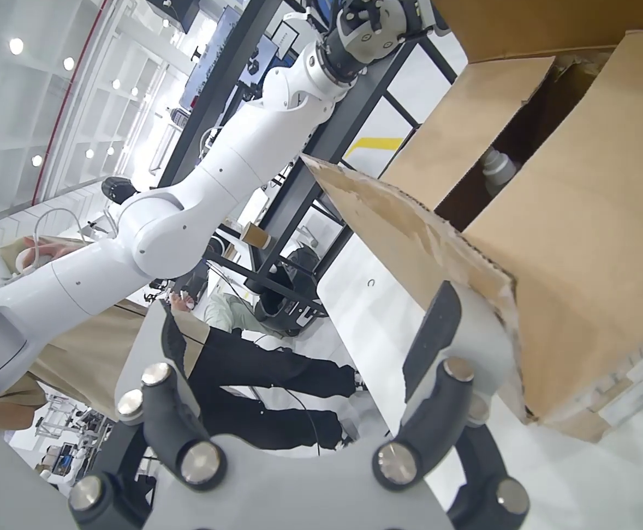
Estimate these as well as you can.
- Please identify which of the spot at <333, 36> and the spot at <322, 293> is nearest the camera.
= spot at <333, 36>
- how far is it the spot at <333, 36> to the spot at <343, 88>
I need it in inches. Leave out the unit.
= 2.5
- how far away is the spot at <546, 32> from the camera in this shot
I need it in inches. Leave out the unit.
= 8.1
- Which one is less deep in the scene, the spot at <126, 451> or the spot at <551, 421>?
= spot at <126, 451>
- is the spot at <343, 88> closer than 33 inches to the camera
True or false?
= true
